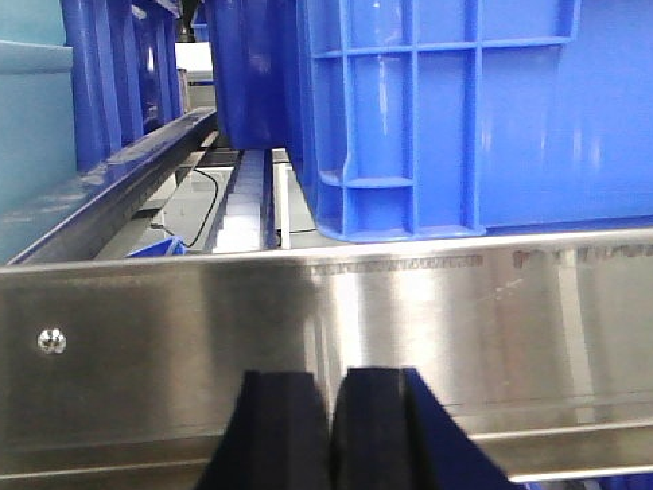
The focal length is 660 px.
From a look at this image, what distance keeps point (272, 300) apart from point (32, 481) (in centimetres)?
10.8

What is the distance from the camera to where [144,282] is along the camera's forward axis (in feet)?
0.714

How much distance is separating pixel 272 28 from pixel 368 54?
0.422m

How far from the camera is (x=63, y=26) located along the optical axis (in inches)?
19.26

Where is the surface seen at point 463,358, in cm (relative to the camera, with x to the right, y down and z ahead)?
(4.9, 4.1, 24.1)

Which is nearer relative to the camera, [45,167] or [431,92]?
[431,92]

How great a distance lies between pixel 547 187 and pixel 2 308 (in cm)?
21.9

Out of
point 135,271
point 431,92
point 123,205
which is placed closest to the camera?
point 135,271

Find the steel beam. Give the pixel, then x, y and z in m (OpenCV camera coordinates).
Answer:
(501, 325), at (0.063, 0.029, 0.240)

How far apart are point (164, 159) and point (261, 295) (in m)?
0.369

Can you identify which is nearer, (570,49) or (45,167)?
(570,49)

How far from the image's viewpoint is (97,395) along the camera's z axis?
0.226 metres

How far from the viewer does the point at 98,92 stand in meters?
0.528

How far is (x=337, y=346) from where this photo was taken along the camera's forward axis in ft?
0.764

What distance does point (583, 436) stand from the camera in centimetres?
25.8

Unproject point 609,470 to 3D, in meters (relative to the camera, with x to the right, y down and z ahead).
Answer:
(0.108, 0.086, 0.259)

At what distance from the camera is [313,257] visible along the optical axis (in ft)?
0.740

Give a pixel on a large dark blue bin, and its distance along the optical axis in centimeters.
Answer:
[541,84], 27.8 centimeters

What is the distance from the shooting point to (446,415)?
0.322 ft
